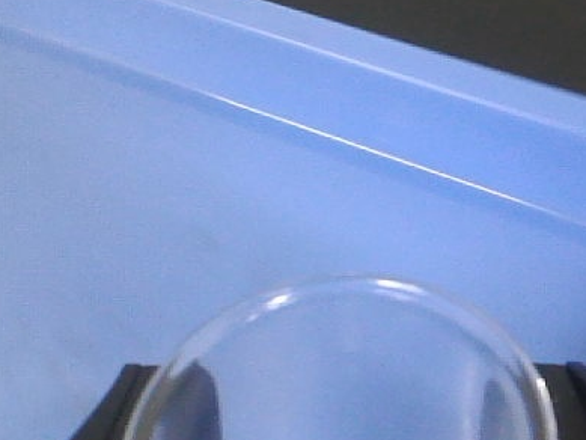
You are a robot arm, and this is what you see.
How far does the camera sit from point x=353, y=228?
About 9.7 inches.

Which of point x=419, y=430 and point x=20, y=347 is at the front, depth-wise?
Going with point x=419, y=430.

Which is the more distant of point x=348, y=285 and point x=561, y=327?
It's point x=561, y=327.

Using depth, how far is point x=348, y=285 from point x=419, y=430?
About 1.2 inches.

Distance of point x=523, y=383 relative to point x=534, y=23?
I get 9.0 inches.

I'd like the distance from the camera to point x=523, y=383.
3.9 inches from the camera.

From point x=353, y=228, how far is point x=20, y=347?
approx 4.3 inches

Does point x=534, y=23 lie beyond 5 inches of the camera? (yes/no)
yes

